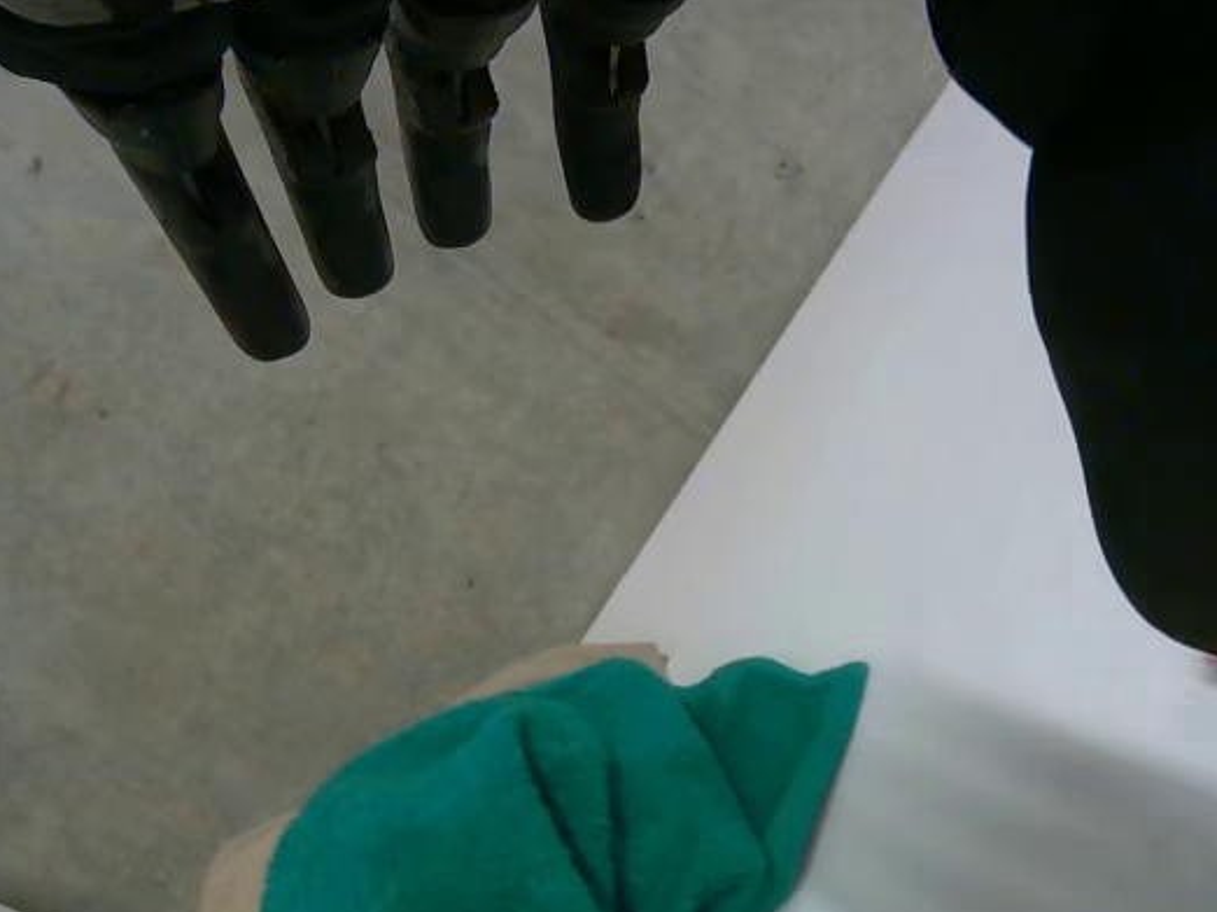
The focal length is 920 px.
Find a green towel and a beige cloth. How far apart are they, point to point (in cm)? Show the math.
Green towel: at (509, 903), depth ≈ 30.5 cm
Beige cloth: at (238, 871), depth ≈ 43.8 cm
Gap across the image ≈ 15.1 cm
Depth gap = 43.8 - 30.5 = 13.3 cm
Distance = sqrt(gap across the image^2 + depth gap^2) = sqrt(15.1^2 + 13.3^2) = 20.1 cm
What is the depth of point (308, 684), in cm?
68.0
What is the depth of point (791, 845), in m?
0.346
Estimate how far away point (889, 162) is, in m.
0.773
